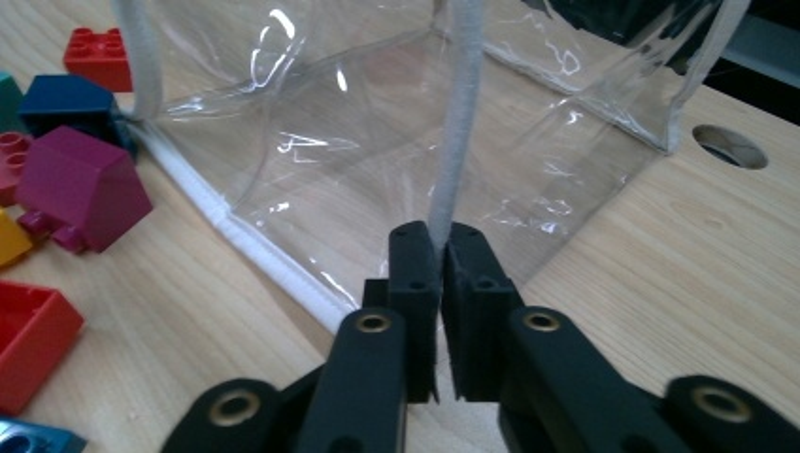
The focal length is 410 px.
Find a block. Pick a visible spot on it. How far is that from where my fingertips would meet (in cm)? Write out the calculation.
Where the fingertips would meet: pixel (431, 250), depth ≈ 11.2 cm
Block: pixel (82, 195), depth ≈ 14.4 cm
Forward = object depth − fingertip depth = 14.4 − 11.2 = 3.2 cm
Right of the fingertips ≈ -12.1 cm
Down from the fingertips ≈ -1.8 cm
Straight-line distance = √(forward² + right² + down²) = √(3.2² + (-12.1)² + (-1.8)²) = 12.6 cm
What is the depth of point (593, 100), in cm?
28.6
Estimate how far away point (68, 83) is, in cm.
17.7
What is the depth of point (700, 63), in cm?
22.2
